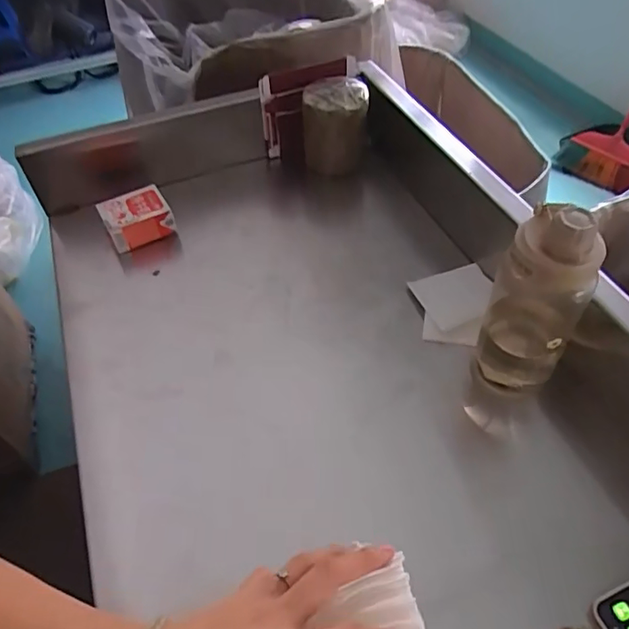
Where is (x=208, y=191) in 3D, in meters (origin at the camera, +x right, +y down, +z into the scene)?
(-0.166, -0.192, 0.823)

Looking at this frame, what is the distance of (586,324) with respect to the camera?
0.576 metres

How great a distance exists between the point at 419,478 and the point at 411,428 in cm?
5.0

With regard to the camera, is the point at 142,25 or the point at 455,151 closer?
the point at 455,151

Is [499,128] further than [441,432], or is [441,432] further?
[499,128]

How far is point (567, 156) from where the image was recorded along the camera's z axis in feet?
7.076

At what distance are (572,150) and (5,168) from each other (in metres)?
2.230

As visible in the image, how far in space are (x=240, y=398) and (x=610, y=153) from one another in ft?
6.684

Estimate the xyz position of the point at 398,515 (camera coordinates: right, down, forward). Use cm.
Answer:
(7.9, 18.8, 49.5)

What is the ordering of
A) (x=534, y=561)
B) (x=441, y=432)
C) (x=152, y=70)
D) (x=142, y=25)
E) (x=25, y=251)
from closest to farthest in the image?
1. (x=534, y=561)
2. (x=441, y=432)
3. (x=152, y=70)
4. (x=142, y=25)
5. (x=25, y=251)

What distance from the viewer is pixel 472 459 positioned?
52.3cm

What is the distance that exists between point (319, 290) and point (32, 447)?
1.216m

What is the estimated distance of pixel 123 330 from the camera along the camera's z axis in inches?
25.43

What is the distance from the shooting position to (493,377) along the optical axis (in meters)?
0.556

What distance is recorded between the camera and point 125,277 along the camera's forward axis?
717 mm

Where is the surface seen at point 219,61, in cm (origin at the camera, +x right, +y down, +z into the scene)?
(-16.0, -42.4, 88.5)

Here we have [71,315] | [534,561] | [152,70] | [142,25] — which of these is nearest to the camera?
[534,561]

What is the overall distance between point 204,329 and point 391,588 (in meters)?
0.376

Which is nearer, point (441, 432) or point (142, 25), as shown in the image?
point (441, 432)

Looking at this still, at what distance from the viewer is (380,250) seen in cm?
71.1

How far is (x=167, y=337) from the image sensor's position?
633 millimetres

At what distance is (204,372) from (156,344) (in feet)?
0.250

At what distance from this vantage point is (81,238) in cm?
76.2
